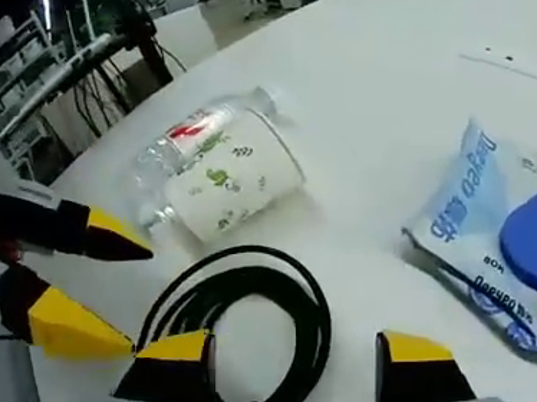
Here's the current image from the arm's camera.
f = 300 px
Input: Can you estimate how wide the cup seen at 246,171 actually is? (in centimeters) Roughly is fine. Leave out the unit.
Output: 6
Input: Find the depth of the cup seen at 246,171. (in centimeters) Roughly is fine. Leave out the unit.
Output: 18
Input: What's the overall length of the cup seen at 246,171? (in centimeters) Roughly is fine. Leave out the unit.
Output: 8
